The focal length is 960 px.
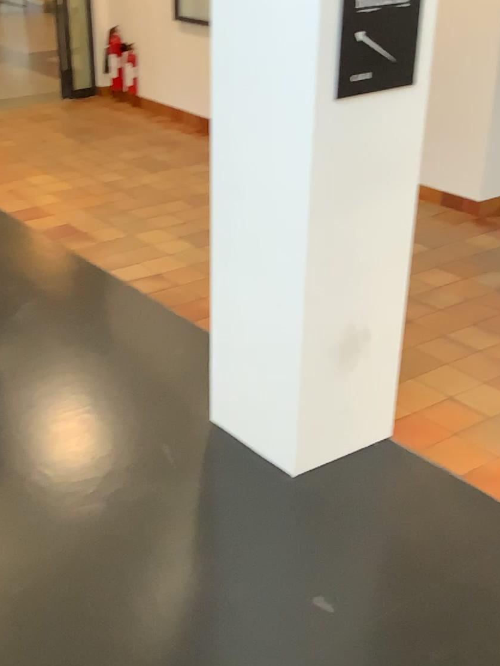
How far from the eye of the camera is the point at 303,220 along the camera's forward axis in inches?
143

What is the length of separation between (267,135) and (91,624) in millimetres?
1922

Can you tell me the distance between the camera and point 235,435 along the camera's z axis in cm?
436

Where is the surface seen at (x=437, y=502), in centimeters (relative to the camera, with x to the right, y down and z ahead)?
(77, 70, 396)

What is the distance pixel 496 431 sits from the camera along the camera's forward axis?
4.48 meters

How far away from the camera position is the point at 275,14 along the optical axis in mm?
3491

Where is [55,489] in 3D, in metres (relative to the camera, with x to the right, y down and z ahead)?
(-0.82, 0.66, 3.98)

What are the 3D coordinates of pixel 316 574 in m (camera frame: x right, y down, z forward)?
(0.25, 0.90, 3.53)

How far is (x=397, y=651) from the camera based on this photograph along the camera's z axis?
317 cm

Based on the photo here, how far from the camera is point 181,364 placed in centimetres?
497

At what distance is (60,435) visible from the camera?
14.3 ft

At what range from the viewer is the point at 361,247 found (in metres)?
3.84

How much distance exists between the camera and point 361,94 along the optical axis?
354 centimetres
